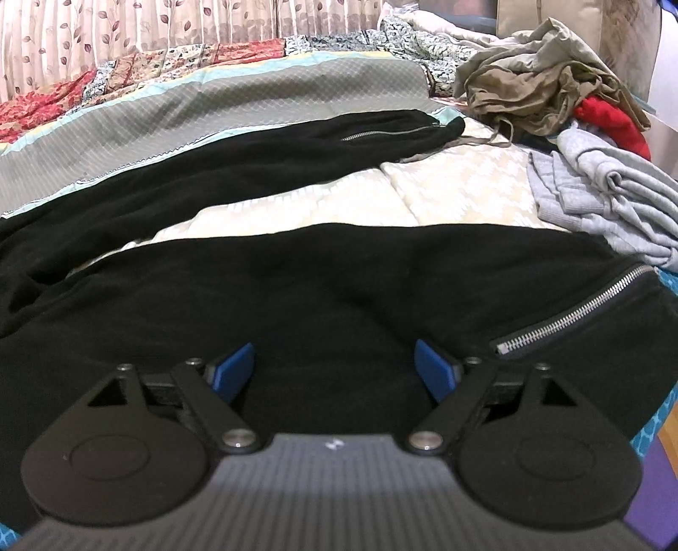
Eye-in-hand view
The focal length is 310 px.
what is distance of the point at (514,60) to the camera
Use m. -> 0.312
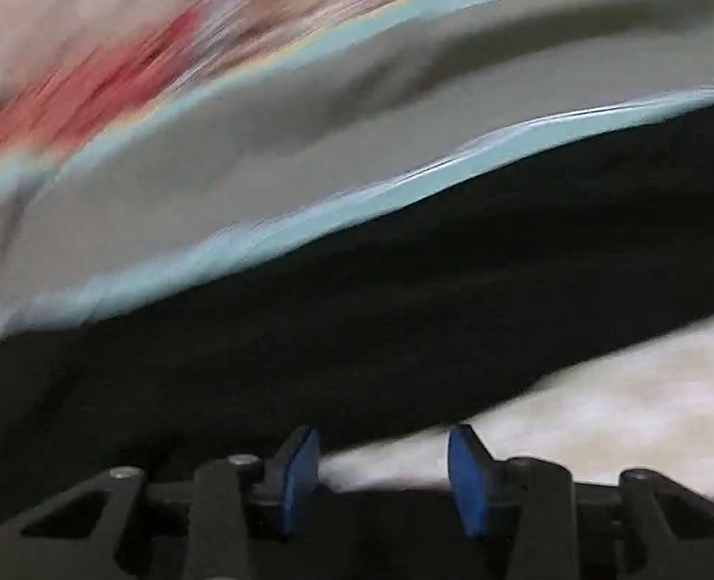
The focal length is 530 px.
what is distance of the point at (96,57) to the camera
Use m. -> 1.088
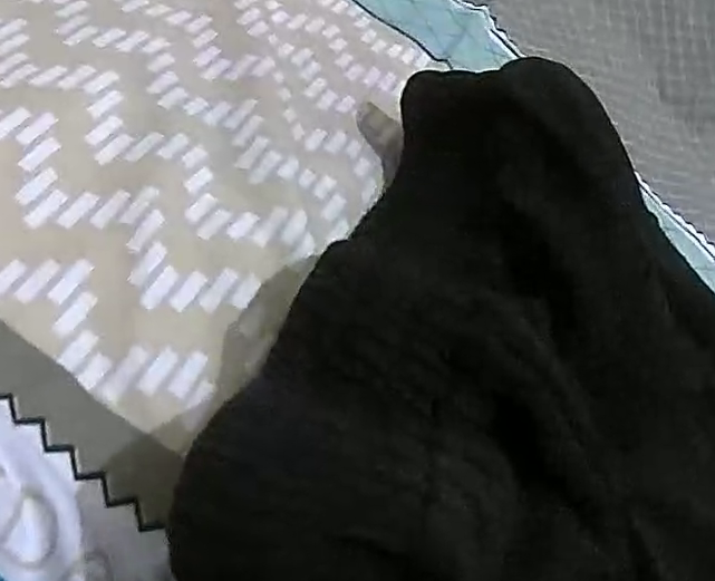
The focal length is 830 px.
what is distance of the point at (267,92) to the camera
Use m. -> 0.307
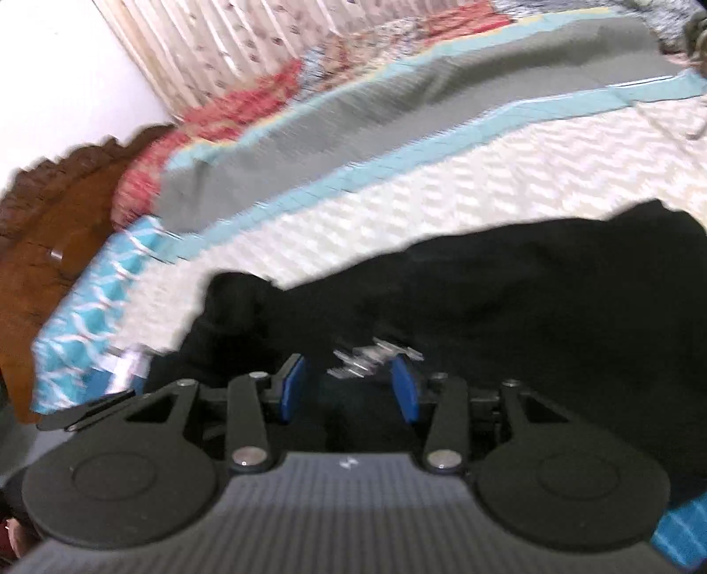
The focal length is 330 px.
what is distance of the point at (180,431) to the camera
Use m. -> 0.062
